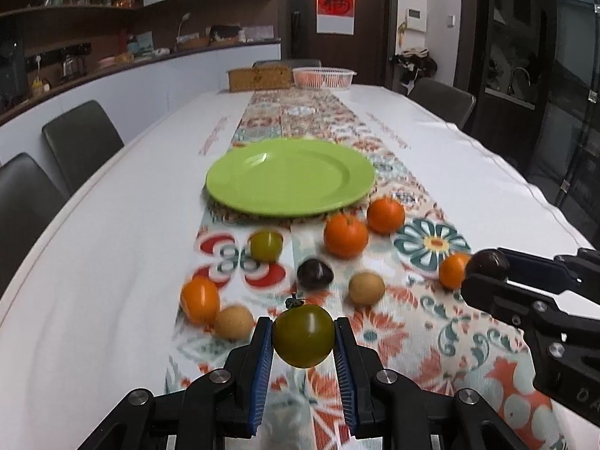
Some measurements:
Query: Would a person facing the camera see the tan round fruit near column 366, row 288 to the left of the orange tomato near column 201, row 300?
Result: yes
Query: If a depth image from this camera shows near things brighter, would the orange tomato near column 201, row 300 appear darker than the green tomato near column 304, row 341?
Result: yes
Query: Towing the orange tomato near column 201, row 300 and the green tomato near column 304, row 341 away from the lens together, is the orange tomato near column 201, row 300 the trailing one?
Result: no
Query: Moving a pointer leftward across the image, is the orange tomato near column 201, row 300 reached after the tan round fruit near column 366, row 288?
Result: yes
